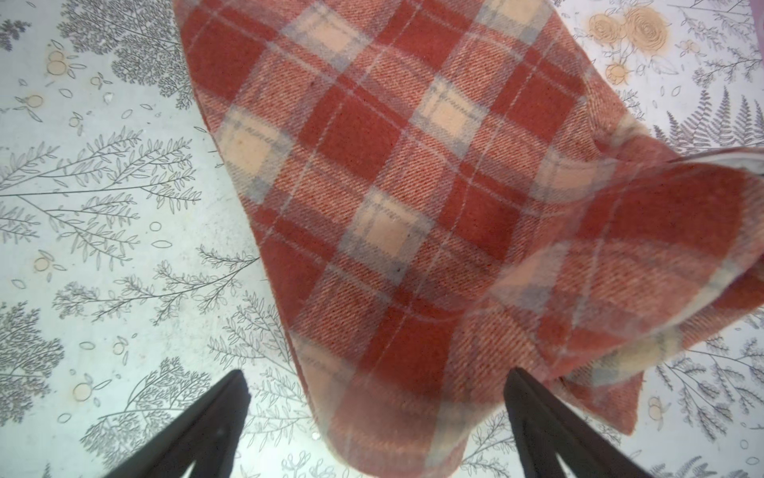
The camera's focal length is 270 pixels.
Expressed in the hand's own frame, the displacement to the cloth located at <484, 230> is 0.075 meters to the right, 0.007 meters up and 0.101 meters forward.
